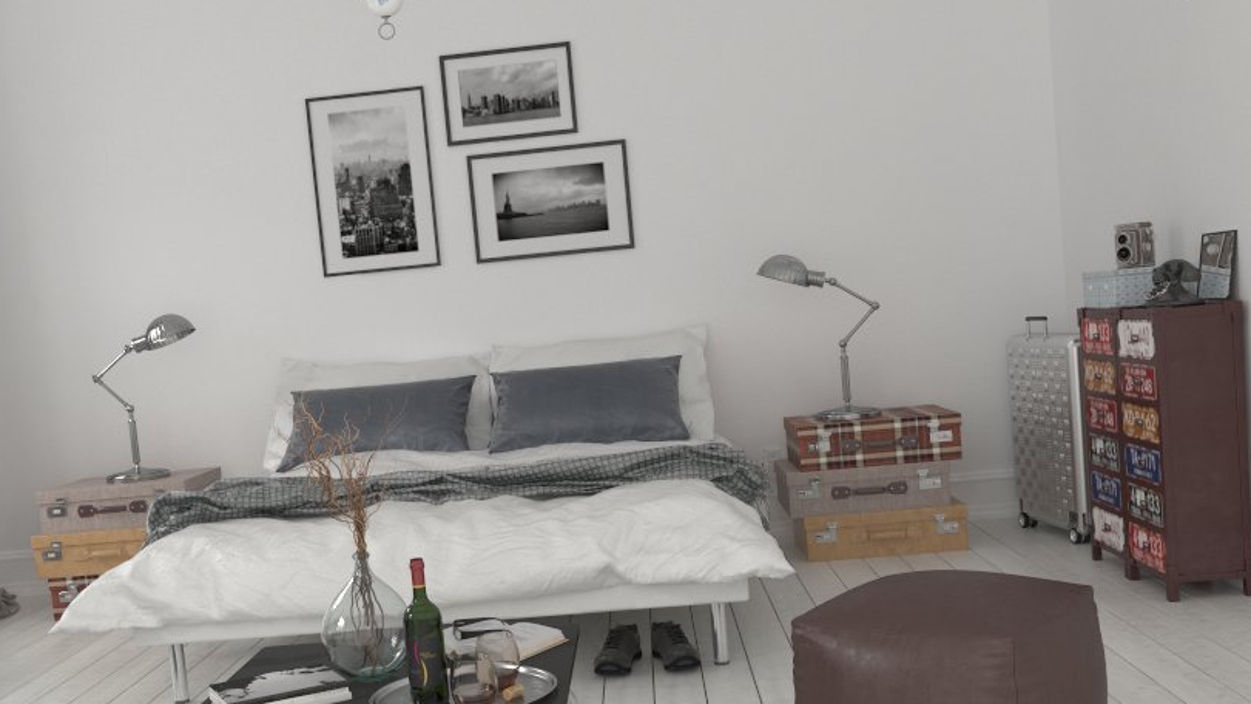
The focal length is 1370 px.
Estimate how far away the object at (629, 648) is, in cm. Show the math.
Edges: (594, 660), (698, 652)
Physical span: about 31.6 cm
Span in pixels = sqrt((698 - 594)^2 + (660 - 652)^2) = 104 px
Depth = focal length * physical span / span in pixels = 1370 * 31.6 / 104 = 416.3 cm
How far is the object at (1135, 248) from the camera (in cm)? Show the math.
Edges: (1135, 222), (1135, 267)
Physical span: about 15.7 cm
Span in pixels = 267 - 222 = 45 px
Depth = focal length * physical span / span in pixels = 1370 * 15.7 / 45 = 478.0 cm
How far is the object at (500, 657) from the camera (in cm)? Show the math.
Edges: (484, 633), (514, 684)
Physical span: about 12.6 cm
Span in pixels = sqrt((514 - 484)^2 + (684 - 633)^2) = 59 px
Depth = focal length * physical span / span in pixels = 1370 * 12.6 / 59 = 292.6 cm
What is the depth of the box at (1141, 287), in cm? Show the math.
Edges: (1083, 292), (1200, 280)
Physical span: about 41.3 cm
Span in pixels = sqrt((1200 - 1083)^2 + (292 - 280)^2) = 118 px
Depth = focal length * physical span / span in pixels = 1370 * 41.3 / 118 = 479.5 cm
